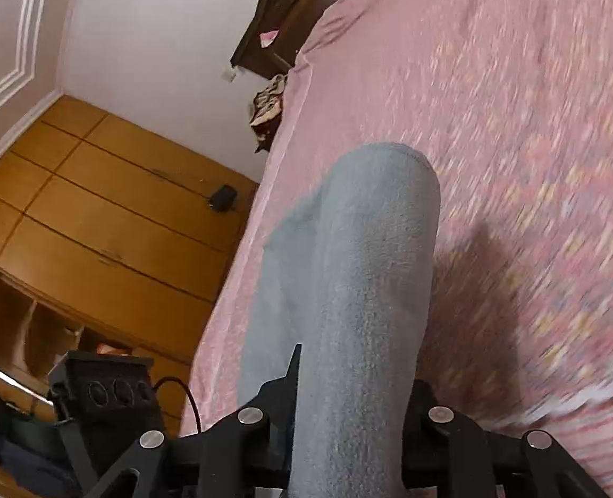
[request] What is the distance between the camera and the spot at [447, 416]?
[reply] 7.4 cm, roughly.
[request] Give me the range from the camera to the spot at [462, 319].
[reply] The depth is 16.8 cm.
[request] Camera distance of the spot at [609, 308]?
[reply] That's 9.1 cm.
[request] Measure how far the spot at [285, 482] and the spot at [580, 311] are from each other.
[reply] Straight line: 13.6 cm.
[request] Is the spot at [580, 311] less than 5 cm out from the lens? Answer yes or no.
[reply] No.
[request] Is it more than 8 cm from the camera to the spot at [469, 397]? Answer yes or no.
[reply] Yes.
